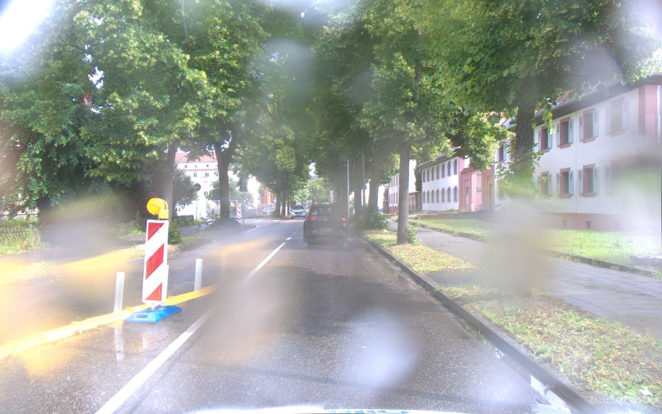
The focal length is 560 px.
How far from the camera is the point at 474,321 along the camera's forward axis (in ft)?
24.5

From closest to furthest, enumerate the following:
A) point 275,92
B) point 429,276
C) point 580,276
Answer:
point 580,276 → point 429,276 → point 275,92

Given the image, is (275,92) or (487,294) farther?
(275,92)

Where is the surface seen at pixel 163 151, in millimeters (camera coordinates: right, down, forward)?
(-5939, -1708, 19104)

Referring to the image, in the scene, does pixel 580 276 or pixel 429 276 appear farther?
pixel 429 276

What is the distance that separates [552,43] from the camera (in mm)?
6922

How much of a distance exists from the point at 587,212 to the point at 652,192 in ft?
19.3

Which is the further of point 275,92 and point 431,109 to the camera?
point 275,92

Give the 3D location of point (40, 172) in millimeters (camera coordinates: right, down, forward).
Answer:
(-14524, -1474, 27355)

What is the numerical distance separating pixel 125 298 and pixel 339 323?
281 centimetres

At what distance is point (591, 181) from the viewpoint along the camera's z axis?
1263 inches

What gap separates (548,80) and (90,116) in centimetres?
2770

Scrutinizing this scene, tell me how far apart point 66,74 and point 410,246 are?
12.9 meters

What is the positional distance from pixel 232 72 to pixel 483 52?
44.1 ft

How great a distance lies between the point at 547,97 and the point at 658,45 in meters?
2.06

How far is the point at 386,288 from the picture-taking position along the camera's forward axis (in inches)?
398

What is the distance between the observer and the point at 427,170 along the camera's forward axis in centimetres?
7996

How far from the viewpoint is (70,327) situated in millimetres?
6869

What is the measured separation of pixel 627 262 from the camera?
37.6 ft

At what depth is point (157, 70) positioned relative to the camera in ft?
70.3

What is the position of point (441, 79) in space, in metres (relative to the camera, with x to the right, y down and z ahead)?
(2.16, -2.43, 11.40)

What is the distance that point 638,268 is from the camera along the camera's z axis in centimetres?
1103

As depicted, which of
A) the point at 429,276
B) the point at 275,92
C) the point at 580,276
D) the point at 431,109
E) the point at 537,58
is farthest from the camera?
the point at 275,92
